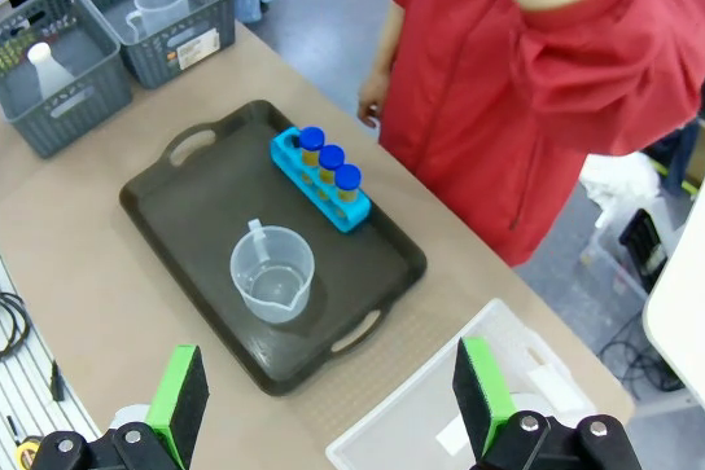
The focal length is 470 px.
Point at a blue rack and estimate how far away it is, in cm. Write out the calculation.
Pixel: (344, 215)
Endpoints: (279, 136), (360, 221)
Span in pixels = √((360 − 279)² + (221 − 136)²) = 117 px
Real span ≈ 17.3 cm
Depth = focal length × real span / span in pixels = 470 × 17.3 / 117 = 69.5 cm
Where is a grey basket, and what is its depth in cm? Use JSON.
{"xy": [157, 57], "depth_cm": 72.8}
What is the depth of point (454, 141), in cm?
64.9
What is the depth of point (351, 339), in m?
0.606
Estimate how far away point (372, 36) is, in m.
2.130
